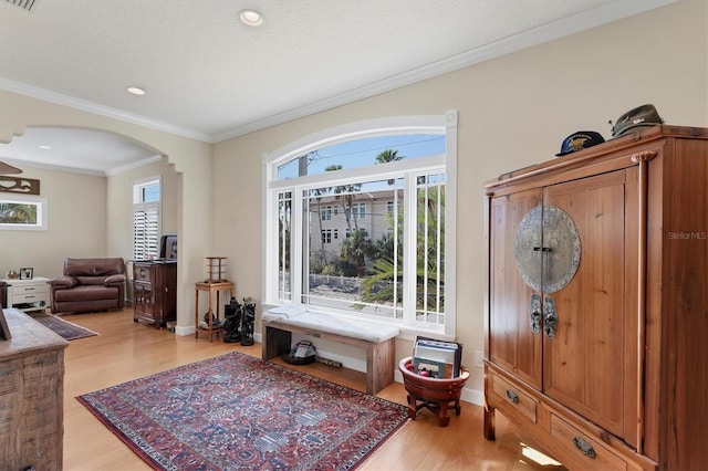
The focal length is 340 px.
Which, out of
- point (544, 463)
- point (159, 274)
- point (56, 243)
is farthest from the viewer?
point (56, 243)

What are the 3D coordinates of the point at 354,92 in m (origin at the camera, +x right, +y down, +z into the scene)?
(0.01, -1.42, 3.37)

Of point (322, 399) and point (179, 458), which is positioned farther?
point (322, 399)

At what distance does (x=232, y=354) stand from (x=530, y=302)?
10.6 feet

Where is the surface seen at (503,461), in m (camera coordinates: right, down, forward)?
(0.87, 1.32, 1.98)

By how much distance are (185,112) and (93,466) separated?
11.3 feet

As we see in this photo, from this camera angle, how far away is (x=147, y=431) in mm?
2252

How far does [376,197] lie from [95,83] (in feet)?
9.49

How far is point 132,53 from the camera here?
2.70 m

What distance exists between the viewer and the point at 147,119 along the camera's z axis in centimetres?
418

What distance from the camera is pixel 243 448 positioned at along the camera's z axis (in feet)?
6.87

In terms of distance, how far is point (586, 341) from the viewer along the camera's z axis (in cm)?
151

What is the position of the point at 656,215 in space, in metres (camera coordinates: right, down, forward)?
(1.06, -0.07, 1.20)

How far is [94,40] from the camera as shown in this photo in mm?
2521

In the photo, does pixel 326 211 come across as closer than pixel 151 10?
No

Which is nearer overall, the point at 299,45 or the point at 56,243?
the point at 299,45

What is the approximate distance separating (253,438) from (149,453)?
0.59m

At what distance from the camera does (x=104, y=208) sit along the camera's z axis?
7.53m

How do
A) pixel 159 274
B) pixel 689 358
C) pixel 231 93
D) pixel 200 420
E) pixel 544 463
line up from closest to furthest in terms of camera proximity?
pixel 689 358, pixel 544 463, pixel 200 420, pixel 231 93, pixel 159 274

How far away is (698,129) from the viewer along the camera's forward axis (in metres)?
1.17

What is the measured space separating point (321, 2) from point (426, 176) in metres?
1.59

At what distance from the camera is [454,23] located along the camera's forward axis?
231 cm

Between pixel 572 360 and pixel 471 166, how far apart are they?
163 centimetres
